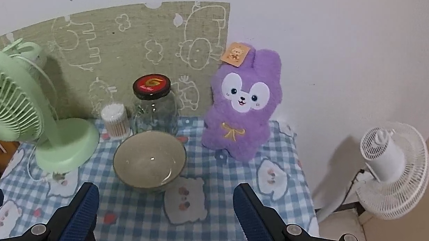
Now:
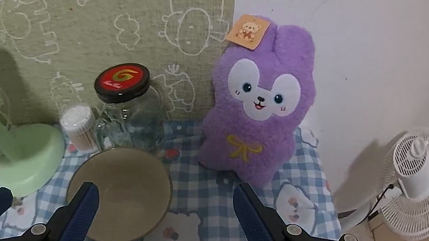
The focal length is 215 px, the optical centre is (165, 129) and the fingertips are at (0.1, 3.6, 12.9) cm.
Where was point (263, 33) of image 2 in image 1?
[245, 55]
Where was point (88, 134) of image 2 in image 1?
[122, 124]
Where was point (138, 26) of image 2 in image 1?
[162, 48]
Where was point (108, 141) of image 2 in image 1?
[139, 127]
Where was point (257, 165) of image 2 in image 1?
[242, 144]
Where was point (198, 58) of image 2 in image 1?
[201, 71]
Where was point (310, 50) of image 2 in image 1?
[277, 65]
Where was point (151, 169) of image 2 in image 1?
[171, 144]
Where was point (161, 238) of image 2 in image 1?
[177, 194]
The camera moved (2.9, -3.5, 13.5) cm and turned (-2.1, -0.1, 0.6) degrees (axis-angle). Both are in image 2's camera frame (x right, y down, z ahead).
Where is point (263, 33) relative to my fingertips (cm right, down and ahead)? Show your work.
Same point in image 1: (245, 55)
Lens distortion: too large to triangulate
Depth by eye ≈ 21.7 cm
Right of the camera ≈ 11.6 cm
Down from the camera ≈ -11.4 cm
From the fingertips = (right, down, depth) - fingertips = (11.6, -11.4, 21.7) - (0.1, 3.6, 12.9) = (11.5, -15.0, 8.8) cm
Would closing now pinch that exact spot? no
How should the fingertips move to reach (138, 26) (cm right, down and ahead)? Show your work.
Same point in image 1: (162, 48)
Lens distortion: too large to triangulate
Depth by eye ≈ 26.9 cm
Right of the camera ≈ -3.7 cm
Down from the camera ≈ -14.2 cm
From the fingertips = (right, down, depth) - fingertips = (-3.7, -14.2, 26.9) - (0.1, 3.6, 12.9) = (-3.8, -17.8, 14.0) cm
Would closing now pinch that exact spot? no
